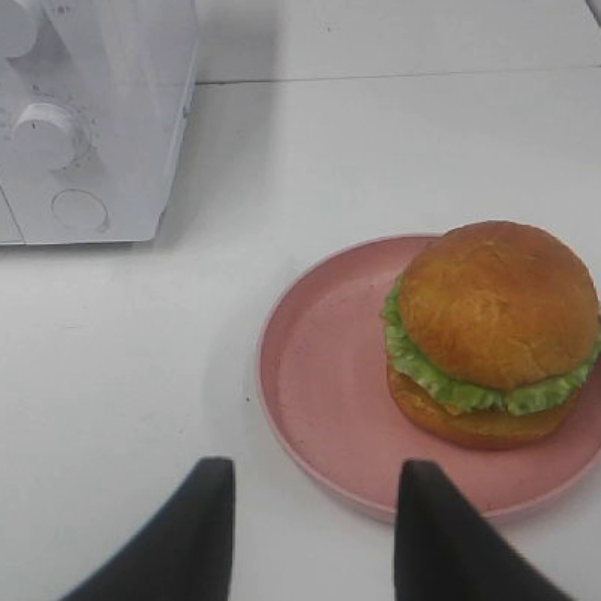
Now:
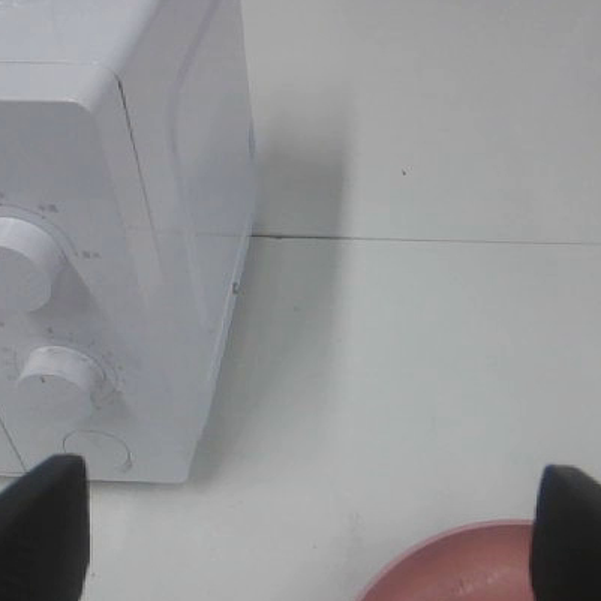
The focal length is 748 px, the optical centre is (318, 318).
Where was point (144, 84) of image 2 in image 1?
out of view
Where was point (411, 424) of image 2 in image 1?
[336, 200]
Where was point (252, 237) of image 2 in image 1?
[198, 82]
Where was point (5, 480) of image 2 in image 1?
[5, 250]
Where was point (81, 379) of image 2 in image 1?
[64, 125]
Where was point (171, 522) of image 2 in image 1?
[145, 273]
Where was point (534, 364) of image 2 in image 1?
[436, 155]
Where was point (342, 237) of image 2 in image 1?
[276, 80]
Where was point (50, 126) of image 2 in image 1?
out of view
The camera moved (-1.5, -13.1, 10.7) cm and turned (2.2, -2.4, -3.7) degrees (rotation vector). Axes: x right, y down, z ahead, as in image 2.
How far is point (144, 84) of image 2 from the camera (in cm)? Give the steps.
Same point in image 1: out of view, so can't triangulate
Depth by eye ≈ 30.9 cm
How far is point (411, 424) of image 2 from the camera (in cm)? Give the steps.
Same point in image 1: (336, 200)
Lens distortion: small
With the camera's turn undone = (336, 200) rotated by (-2.2, 2.4, 3.7) degrees = (374, 231)
Parallax in y = 231 - 424 = -193 px
Pixels from centre = 231 - 318 = -87 px
Depth = (focal length * move down - pixels from centre * move ahead) / parallax = (748 * (-13.1) - (-87) * 10.7) / (-193) = (-9798.8 - (-930.9)) / (-193) = -8867.9 / (-193) = 45.9 cm
